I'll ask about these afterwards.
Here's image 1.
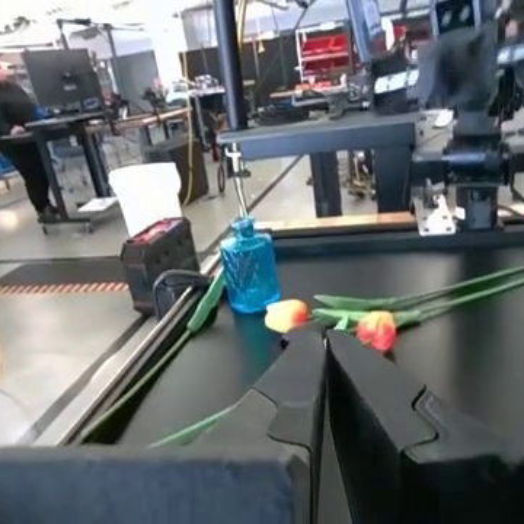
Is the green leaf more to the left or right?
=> right
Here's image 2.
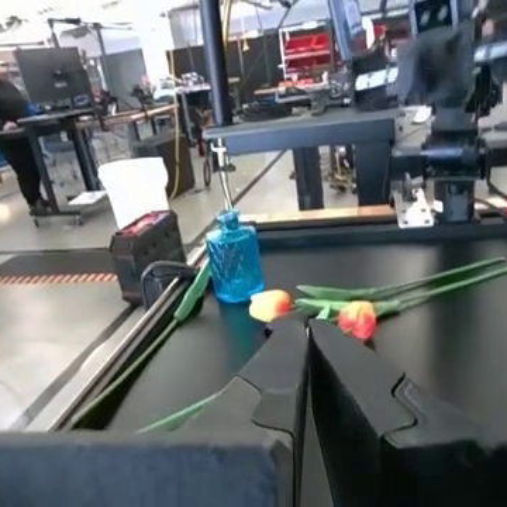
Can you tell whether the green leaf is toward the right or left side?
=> right
